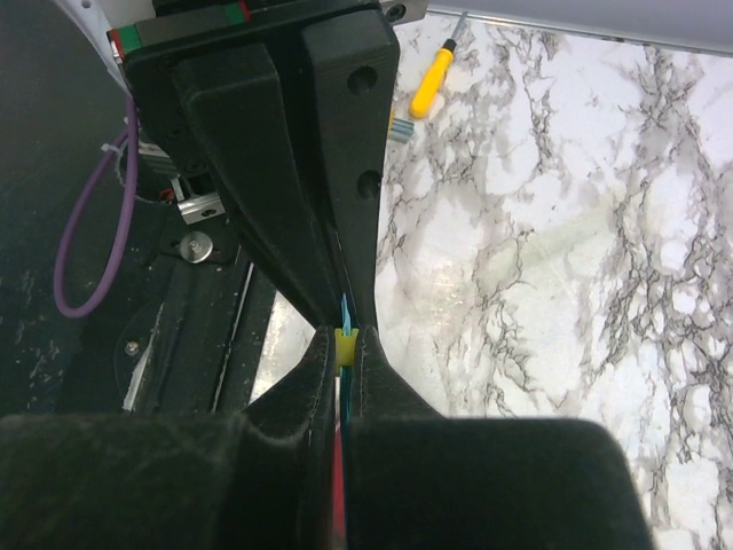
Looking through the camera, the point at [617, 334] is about 15.3 in away.
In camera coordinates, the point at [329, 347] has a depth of 4.7 in.
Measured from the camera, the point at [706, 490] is 13.7 in away.
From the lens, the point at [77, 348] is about 14.8 in away.
